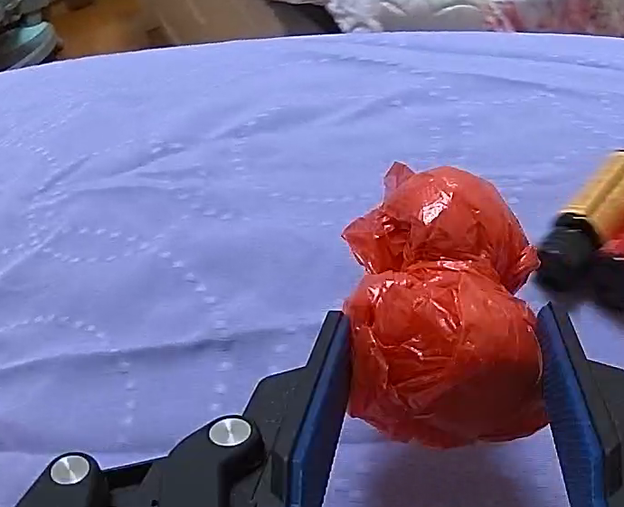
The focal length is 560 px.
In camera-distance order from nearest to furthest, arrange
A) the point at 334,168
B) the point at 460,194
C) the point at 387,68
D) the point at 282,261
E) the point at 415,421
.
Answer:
the point at 415,421 < the point at 460,194 < the point at 282,261 < the point at 334,168 < the point at 387,68

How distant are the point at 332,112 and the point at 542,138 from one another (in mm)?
109

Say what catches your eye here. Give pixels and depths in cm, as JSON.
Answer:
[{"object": "purple cloth", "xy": [75, 230], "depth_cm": 24.7}, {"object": "crumpled red plastic bag", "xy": [446, 359], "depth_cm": 10.2}]

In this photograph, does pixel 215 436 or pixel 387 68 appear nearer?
pixel 215 436

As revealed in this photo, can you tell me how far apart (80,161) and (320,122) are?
5.37 inches

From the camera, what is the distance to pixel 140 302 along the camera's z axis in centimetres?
21.2

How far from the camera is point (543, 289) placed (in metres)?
0.188

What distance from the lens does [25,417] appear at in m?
0.180

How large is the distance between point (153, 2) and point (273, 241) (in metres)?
1.861

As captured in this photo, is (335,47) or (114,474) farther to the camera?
(335,47)

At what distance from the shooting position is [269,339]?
7.57 inches

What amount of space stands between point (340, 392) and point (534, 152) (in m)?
0.185

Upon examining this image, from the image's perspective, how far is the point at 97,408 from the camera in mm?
181

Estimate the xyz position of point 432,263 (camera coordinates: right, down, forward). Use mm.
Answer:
(28, 2, 125)

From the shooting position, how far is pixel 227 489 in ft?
0.238

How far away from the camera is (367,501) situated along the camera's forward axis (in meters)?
0.148

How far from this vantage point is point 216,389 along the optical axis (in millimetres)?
181

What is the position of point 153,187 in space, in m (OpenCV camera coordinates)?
(-0.078, -0.030, 0.261)
